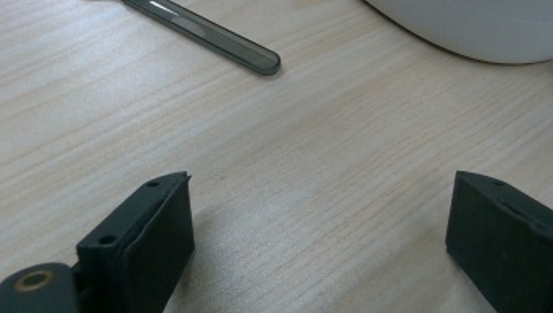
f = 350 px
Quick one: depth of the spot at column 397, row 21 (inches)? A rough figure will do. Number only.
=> 6
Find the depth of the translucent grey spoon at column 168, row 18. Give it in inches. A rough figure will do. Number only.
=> 6
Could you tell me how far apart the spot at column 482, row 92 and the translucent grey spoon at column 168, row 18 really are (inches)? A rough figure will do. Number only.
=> 5
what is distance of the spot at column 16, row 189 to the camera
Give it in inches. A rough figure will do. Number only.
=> 5
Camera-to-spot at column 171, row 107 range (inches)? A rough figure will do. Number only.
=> 5
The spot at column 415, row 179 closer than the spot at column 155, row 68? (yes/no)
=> Yes.
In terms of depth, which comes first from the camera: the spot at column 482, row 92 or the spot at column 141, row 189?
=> spot at column 141, row 189
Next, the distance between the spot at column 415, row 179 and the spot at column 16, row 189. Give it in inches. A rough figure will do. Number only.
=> 5
